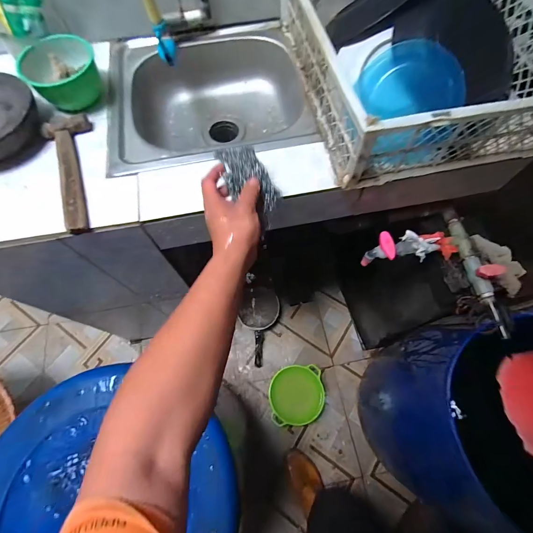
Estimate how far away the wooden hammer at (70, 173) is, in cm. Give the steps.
Opposite edges: (69, 114), (69, 233)
Real size across the line of sight: about 21.0 cm
Size in the image = 233 - 114 = 119 px
Focal length: about 300 px
Distance = focal length * real size / size in the image = 300 * 21.0 / 119 = 52.9 cm
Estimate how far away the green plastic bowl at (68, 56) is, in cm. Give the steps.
Opposite edges: (17, 73), (99, 73)
Real size across the line of sight: about 16.3 cm
Size in the image = 99 - 17 = 82 px
Distance = focal length * real size / size in the image = 300 * 16.3 / 82 = 59.6 cm
